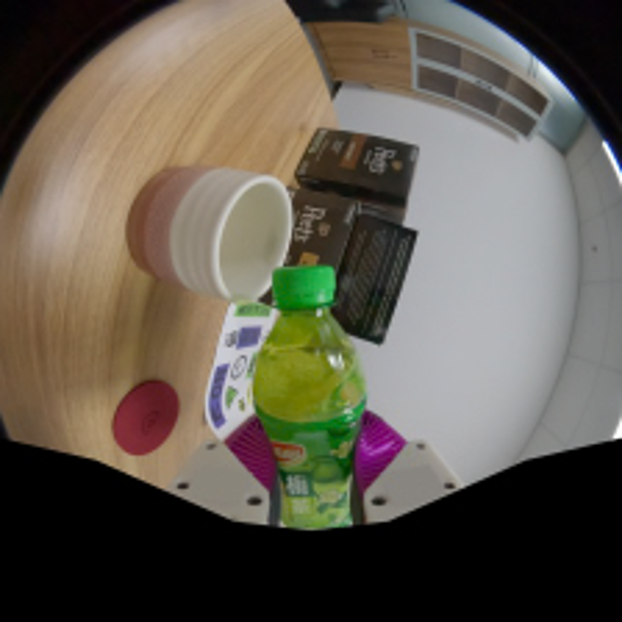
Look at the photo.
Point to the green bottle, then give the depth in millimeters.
[306, 390], 89 millimeters
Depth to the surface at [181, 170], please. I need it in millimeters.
I'd estimate 111 millimeters.
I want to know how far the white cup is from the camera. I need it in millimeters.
93 millimeters or so.
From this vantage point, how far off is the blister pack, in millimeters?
I can't spot any blister pack.
